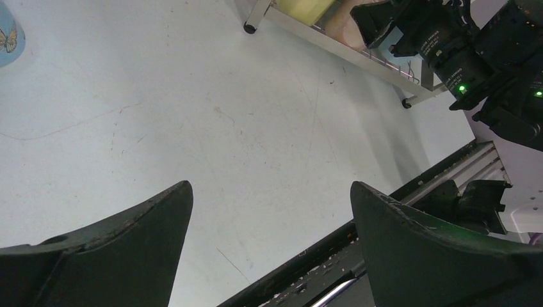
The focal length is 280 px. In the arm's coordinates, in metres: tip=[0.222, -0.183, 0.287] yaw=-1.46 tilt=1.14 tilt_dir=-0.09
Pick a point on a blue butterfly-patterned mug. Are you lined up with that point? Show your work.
Blue butterfly-patterned mug: pixel (16, 39)
Going straight down, the gripper lands at: (196, 206)
Error right in the picture ≈ -0.226 m
Error up in the picture ≈ 0.194 m
Picture right, in the arm's axes = (cos(yaw), sin(yaw)) = (cos(-1.46), sin(-1.46)) = (0.111, -0.994)
Picture up, in the arm's axes = (-sin(yaw), cos(yaw)) = (0.994, 0.111)
Move = error right × picture right + error up × picture up = -0.226 × (0.111, -0.994) + 0.194 × (0.994, 0.111) = (0.168, 0.246) m
New position = tip + move = (0.222, -0.183) + (0.168, 0.246) = (0.390, 0.063) m
Length of the move = √(0.168² + 0.246²) = 0.298 m
Lined up (within 0.02 m)? 0.298 ≥ 0.02, so no
